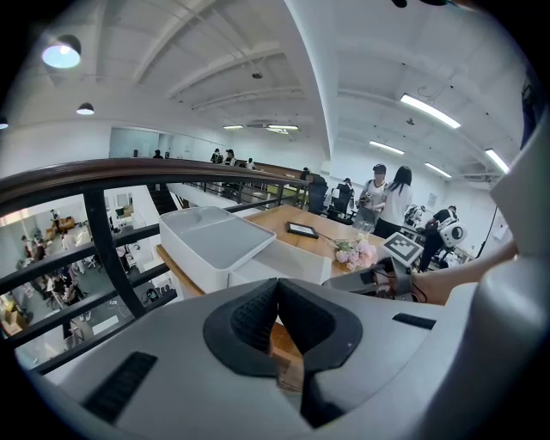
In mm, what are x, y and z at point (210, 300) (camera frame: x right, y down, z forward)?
(-41, 51, 68)

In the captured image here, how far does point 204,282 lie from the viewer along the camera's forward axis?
0.679 ft

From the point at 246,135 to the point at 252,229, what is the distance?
6995 millimetres

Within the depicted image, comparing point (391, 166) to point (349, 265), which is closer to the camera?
point (349, 265)

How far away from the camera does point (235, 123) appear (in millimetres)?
5191

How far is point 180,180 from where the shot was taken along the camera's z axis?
384mm

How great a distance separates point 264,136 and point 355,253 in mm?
6592

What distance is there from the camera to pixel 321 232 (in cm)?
70.0

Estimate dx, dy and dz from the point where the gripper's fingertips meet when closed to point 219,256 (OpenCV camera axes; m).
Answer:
(-0.107, 0.013, 0.105)

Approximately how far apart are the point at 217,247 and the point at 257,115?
242.80 inches

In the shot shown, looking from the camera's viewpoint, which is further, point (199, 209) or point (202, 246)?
point (199, 209)

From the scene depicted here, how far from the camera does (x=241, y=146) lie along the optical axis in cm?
589.4

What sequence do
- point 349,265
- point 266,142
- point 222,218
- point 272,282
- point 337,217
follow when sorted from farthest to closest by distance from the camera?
point 266,142, point 337,217, point 349,265, point 222,218, point 272,282

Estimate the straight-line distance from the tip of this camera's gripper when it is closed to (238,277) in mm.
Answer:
116

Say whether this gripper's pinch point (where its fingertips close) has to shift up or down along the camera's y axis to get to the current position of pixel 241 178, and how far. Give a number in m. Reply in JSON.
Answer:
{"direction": "up", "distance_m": 0.278}

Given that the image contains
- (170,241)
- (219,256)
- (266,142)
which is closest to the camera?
(219,256)

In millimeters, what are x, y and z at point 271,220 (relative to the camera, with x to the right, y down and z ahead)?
(-24, 6, 680)

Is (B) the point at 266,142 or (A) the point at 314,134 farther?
(B) the point at 266,142

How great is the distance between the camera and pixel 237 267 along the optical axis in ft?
0.703

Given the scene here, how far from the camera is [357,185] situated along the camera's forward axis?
15.335ft

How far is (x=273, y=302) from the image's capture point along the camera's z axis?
0.095 meters

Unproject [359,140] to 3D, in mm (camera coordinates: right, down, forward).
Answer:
(3367, -3170, 4223)

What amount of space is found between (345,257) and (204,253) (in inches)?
17.51

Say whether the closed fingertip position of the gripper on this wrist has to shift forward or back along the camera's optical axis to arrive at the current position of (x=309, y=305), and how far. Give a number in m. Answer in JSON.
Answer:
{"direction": "back", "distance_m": 0.040}

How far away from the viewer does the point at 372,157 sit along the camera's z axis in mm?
4232

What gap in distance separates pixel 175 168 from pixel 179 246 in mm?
285

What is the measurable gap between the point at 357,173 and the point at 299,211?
505.6 cm
